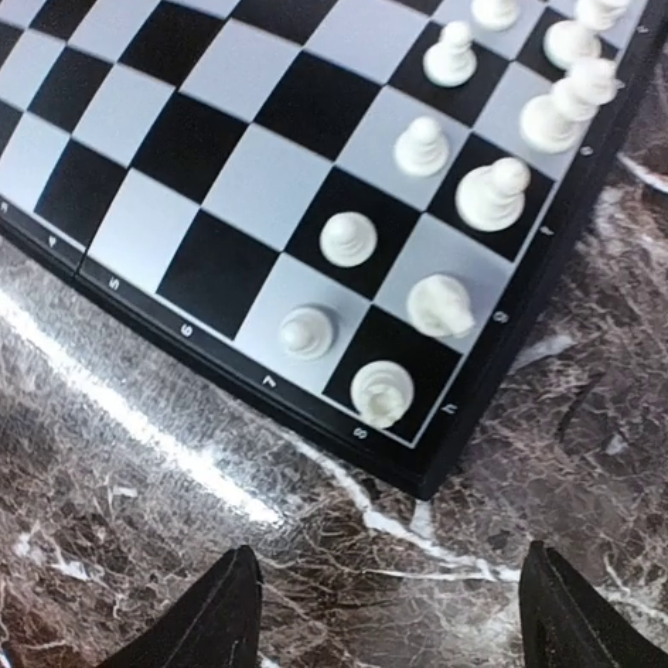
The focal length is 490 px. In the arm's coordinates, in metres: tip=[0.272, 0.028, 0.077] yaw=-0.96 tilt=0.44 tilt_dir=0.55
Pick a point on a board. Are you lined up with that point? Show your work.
Board: at (167, 143)
Spot straight below the gripper: (385, 493)
Gap right in the picture ~ -0.073 m
Gap up in the picture ~ 0.114 m
Picture right, in the arm's axes = (cos(yaw), sin(yaw)) = (cos(-0.96), sin(-0.96)) = (0.574, -0.819)
Picture up, in the arm's axes = (-sin(yaw), cos(yaw)) = (0.819, 0.574)
Move = gap right * picture right + gap up * picture up = -0.073 * (0.574, -0.819) + 0.114 * (0.819, 0.574) = (0.051, 0.125) m
New position = tip + move = (0.272, 0.028) + (0.051, 0.125) = (0.323, 0.153) m
Length of the move = sqrt(0.051**2 + 0.125**2) = 0.135 m
Lined up (within 0.02 m)? 0.135 >= 0.02, so no
